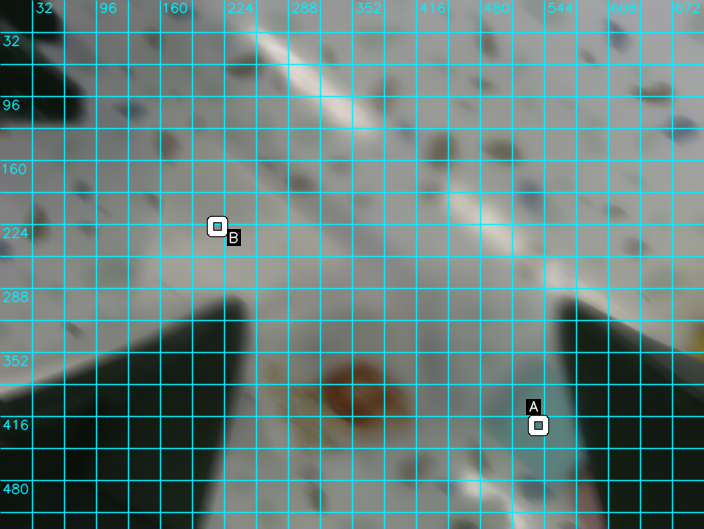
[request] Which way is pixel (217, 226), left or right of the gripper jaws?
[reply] left
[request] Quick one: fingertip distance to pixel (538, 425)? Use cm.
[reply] Pixel (538, 425) is 12.9 cm away.
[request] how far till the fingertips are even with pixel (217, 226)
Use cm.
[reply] 7.3 cm or so.
